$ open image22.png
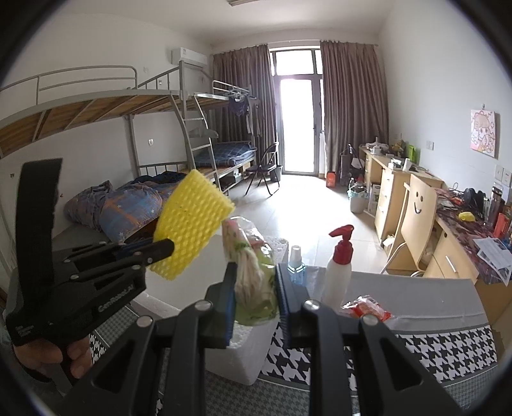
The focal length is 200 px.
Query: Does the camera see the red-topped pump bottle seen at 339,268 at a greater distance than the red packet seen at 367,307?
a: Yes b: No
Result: b
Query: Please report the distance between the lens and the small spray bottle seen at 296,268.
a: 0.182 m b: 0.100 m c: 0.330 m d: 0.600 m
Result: c
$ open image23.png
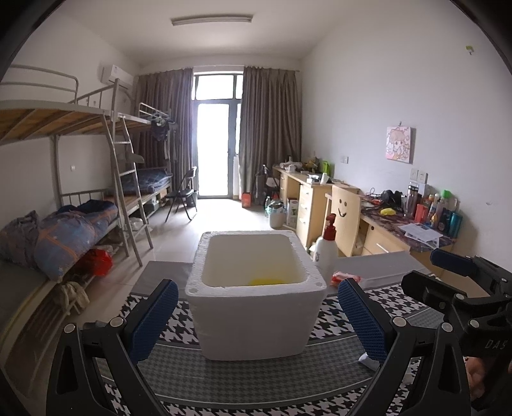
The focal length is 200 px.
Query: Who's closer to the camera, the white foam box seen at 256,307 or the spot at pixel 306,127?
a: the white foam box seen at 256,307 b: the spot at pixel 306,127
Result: a
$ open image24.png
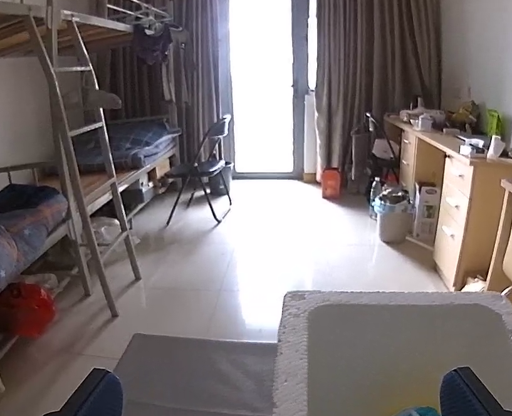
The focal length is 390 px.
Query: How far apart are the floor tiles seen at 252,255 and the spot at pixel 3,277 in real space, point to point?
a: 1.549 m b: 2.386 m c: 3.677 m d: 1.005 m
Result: a
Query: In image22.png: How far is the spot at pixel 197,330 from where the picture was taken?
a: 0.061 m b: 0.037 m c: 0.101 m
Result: a
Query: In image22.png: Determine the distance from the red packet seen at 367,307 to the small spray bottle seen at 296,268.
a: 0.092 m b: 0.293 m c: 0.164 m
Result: c
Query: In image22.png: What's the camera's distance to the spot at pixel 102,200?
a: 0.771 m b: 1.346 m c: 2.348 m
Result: b
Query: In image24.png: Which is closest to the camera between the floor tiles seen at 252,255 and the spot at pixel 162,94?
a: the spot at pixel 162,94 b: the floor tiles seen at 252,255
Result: b
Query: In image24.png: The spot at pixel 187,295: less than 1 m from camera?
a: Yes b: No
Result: b
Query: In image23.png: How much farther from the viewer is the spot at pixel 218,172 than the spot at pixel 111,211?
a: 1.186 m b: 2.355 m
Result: b
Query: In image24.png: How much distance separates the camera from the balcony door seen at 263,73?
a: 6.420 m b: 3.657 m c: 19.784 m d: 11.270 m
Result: b
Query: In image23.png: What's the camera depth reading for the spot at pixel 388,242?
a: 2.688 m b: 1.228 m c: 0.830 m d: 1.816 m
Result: c
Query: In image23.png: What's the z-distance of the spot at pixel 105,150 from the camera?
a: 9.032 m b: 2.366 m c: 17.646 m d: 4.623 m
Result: b
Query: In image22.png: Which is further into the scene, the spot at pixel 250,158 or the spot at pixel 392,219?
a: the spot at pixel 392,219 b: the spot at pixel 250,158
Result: b
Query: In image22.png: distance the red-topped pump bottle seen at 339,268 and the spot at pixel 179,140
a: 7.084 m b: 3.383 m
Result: b
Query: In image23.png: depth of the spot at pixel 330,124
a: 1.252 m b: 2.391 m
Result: b
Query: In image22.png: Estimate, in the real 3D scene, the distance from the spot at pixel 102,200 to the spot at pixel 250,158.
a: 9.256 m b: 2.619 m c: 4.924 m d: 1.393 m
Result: b
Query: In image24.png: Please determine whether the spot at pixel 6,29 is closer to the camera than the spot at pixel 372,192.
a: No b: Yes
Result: b
